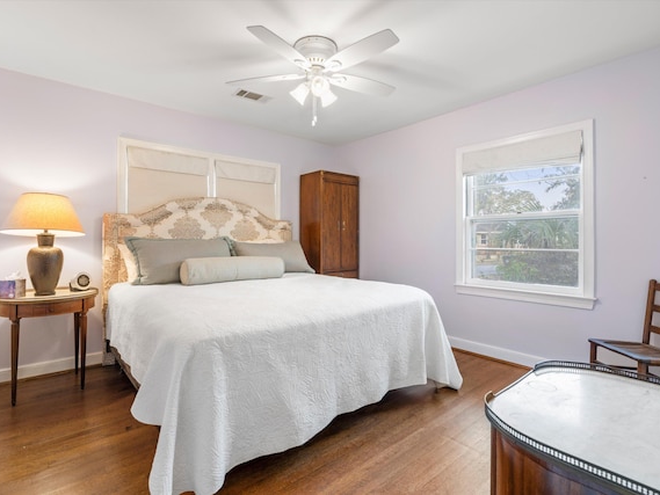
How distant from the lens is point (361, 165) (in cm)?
468

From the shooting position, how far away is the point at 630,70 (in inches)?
101

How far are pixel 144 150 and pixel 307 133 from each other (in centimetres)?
192

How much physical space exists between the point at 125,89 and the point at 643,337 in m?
4.54

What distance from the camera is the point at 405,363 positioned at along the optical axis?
7.72 feet

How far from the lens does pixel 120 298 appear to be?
2.57m

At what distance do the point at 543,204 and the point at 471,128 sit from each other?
1019 millimetres

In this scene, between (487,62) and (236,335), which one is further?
(487,62)

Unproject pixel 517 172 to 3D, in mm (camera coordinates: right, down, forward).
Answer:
(1743, -701, 3275)

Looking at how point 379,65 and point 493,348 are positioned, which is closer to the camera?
point 379,65

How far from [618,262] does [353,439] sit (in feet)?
7.70

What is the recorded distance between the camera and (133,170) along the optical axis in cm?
331

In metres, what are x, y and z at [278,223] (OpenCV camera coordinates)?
(-0.63, -0.30, 4.25)

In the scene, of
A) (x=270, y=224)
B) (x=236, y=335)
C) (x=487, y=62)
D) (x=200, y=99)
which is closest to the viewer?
(x=236, y=335)

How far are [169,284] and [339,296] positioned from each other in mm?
1450

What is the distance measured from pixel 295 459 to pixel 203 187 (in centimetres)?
288

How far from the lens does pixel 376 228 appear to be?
4477 mm

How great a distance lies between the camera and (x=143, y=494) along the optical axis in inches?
60.6

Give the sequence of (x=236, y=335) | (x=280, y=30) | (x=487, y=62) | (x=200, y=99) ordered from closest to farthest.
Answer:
(x=236, y=335) → (x=280, y=30) → (x=487, y=62) → (x=200, y=99)

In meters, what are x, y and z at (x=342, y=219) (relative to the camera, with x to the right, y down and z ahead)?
(0.16, -0.36, 4.48)

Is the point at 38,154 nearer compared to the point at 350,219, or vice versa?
the point at 38,154

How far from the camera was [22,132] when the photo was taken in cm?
278

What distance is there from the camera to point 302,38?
2292 millimetres
